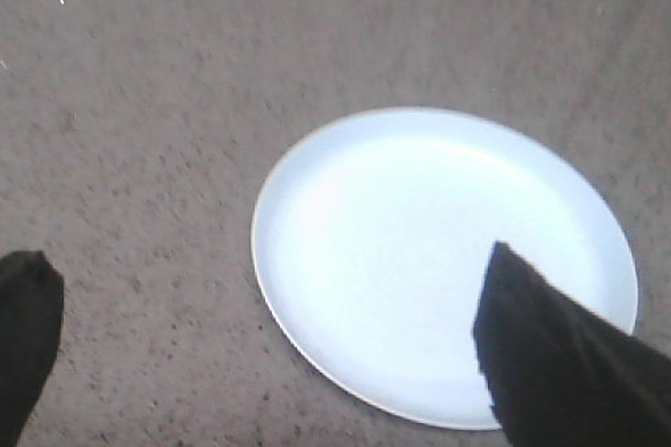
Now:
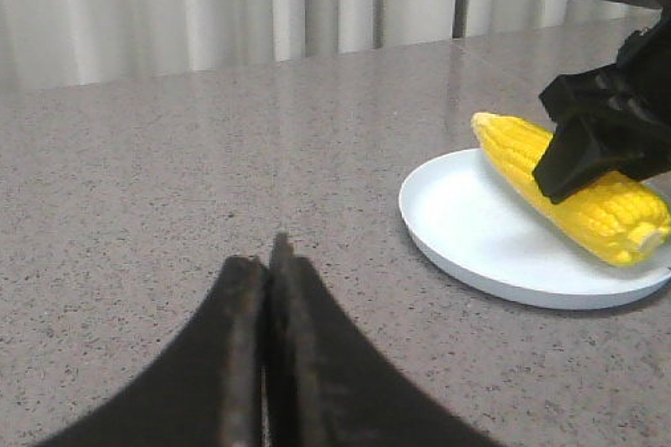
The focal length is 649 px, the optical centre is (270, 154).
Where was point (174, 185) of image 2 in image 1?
[300, 78]
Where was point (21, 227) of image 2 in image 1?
[115, 110]
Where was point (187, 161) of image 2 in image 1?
[319, 40]
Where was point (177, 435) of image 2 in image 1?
on the gripper
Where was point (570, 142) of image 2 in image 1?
out of view
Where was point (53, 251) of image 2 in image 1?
[149, 158]
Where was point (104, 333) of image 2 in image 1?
[200, 307]
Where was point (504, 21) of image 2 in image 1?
out of view
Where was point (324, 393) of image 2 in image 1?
on the gripper
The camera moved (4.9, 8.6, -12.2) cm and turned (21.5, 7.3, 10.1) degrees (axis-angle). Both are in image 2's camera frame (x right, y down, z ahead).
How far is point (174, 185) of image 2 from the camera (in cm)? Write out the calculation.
Match in image 1: (300, 78)
Lens distortion: small
With the camera's turn undone = (300, 78) rotated by (-21.5, -7.3, -10.1) degrees = (224, 328)
Disparity in y = 328 - 185 = 143 px
Pixels from centre = 328 - 154 = 174 px
Depth = (focal length * move down - pixels from centre * move ahead) / disparity = (649 * 8.6 - 174 * (-12.2)) / 143 = (5581.4 - (-2122.8)) / 143 = 7704.2 / 143 = 53.9 cm
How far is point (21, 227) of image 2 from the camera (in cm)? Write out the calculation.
Match in image 1: (115, 110)
Lens distortion: small
With the camera's turn undone = (115, 110) rotated by (-21.5, -7.3, -10.1) degrees = (29, 402)
Disparity in y = 402 - 227 = 175 px
Pixels from centre = 402 - 154 = 248 px
Depth = (focal length * move down - pixels from centre * move ahead) / disparity = (649 * 8.6 - 248 * (-12.2)) / 175 = (5581.4 - (-3025.6)) / 175 = 8607 / 175 = 49.2 cm
